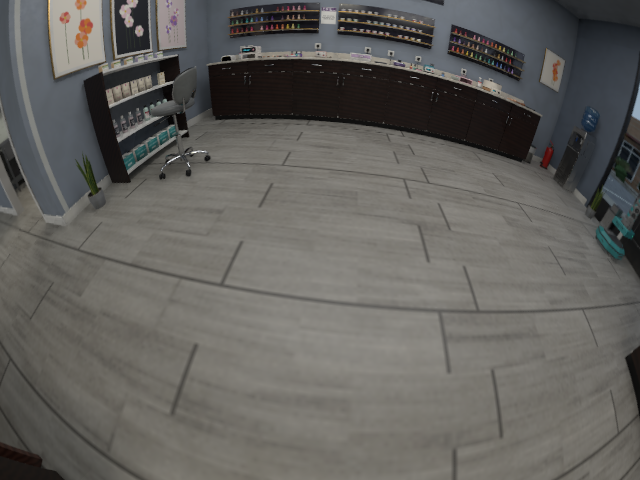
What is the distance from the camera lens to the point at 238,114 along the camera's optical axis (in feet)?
9.714

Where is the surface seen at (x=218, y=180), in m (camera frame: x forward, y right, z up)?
(1.750, -0.776, 0.455)

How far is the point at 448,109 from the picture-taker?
2566 mm

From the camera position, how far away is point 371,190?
1.720 m

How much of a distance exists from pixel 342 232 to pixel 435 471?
1.213m

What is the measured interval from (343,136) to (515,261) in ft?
6.881

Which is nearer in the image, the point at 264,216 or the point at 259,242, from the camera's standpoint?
the point at 259,242

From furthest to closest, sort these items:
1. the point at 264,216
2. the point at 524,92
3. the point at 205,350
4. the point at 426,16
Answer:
1. the point at 524,92
2. the point at 426,16
3. the point at 264,216
4. the point at 205,350

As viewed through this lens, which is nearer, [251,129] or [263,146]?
[263,146]

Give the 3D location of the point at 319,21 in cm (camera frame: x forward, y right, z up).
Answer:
(241.4, -0.7, 292.9)

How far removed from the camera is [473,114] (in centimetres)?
252.6

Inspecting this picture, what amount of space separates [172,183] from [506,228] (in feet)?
8.643

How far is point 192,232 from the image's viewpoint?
1.306 meters

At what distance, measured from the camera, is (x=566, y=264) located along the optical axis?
4.062 ft

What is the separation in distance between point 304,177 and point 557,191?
346.3cm

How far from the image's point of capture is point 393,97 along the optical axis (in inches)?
102.64

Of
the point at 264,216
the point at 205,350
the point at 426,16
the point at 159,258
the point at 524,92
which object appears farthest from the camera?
the point at 524,92

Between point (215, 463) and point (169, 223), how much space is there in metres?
1.325

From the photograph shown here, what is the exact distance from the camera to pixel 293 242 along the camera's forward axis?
128.7cm

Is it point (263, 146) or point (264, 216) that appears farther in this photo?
point (263, 146)

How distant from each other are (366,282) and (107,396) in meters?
1.256

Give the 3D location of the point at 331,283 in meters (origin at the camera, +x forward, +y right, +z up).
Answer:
(1.102, 0.052, -0.196)

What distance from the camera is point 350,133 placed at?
8.767 ft
